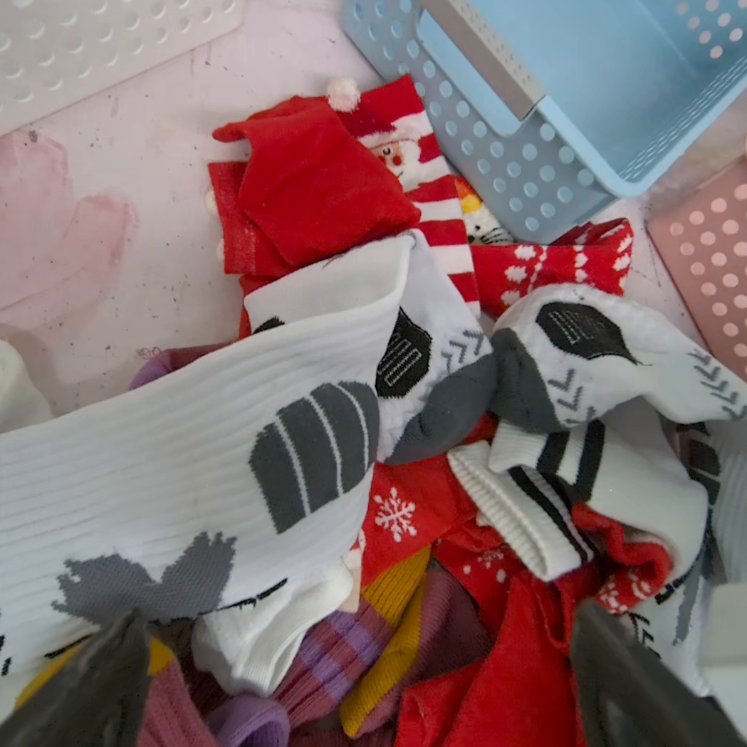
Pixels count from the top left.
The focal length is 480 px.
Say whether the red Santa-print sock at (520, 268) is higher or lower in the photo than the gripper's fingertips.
Higher.
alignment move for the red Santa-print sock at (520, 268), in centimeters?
9.7 cm right / 0.4 cm up.
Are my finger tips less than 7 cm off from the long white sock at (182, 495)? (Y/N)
N.
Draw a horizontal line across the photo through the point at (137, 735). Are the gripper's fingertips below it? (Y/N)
N.
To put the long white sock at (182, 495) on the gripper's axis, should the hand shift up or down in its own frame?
Down.
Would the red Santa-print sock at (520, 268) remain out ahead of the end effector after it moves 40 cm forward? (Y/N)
N.
